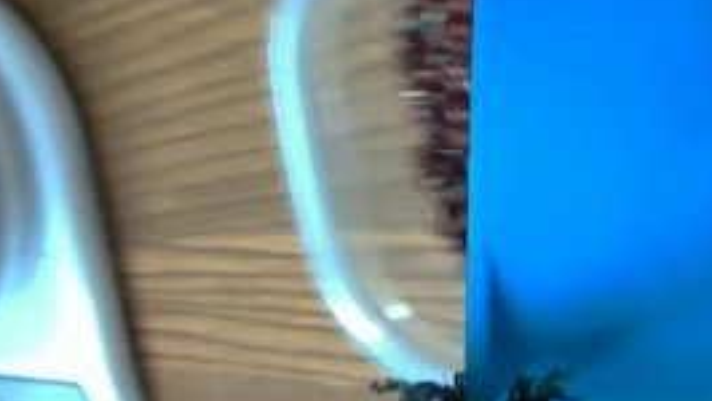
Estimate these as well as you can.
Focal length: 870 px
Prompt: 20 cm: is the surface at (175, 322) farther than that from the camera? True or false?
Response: True

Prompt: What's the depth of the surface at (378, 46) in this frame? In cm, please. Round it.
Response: Maybe 21 cm.

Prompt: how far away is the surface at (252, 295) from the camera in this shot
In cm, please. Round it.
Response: I'd estimate 32 cm.

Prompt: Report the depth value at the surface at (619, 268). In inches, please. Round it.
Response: It's roughly 4 in from the lens.

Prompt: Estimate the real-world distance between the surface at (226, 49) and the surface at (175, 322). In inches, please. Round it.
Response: About 4 in.

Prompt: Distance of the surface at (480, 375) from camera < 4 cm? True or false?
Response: False

